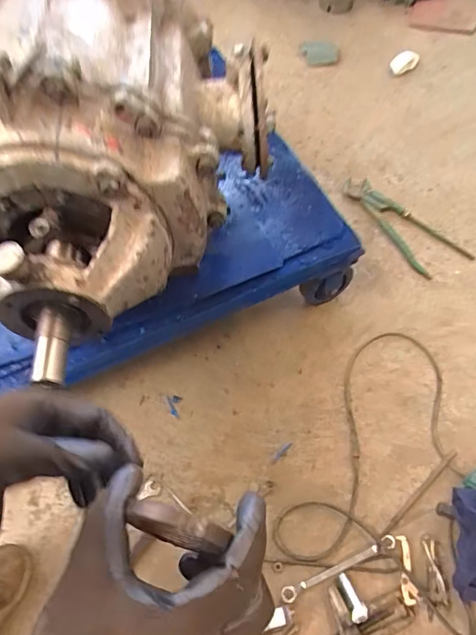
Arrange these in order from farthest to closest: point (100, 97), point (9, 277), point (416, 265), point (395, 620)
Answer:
1. point (416, 265)
2. point (395, 620)
3. point (100, 97)
4. point (9, 277)

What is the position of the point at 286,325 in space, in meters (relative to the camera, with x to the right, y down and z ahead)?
(0.119, 0.025, 1.140)

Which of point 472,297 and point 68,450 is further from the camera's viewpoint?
point 472,297

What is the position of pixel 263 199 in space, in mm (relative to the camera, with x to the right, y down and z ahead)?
(57, -264, 1089)

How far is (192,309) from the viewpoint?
3.085 feet

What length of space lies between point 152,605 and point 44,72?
0.635 metres

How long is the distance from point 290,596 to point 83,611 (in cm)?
73.8

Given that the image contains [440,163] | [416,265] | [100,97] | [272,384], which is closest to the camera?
[100,97]

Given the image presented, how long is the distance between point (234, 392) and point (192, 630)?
84.9cm

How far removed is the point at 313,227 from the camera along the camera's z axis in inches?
40.75

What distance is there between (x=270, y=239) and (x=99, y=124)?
0.477 m

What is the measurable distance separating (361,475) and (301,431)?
0.159 meters

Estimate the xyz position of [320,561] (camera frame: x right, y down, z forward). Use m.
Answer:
(0.166, 0.492, 0.876)

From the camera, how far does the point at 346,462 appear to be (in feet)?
3.217

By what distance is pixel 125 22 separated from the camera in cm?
77.5

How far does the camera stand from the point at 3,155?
59.8cm

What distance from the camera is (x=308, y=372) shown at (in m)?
1.083

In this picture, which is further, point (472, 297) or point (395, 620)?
point (472, 297)

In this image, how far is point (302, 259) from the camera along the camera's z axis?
98.9 centimetres

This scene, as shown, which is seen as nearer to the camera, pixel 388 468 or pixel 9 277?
pixel 9 277

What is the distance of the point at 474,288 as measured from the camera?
3.921 feet

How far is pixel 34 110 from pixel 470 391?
3.342 feet

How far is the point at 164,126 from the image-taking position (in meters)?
0.686
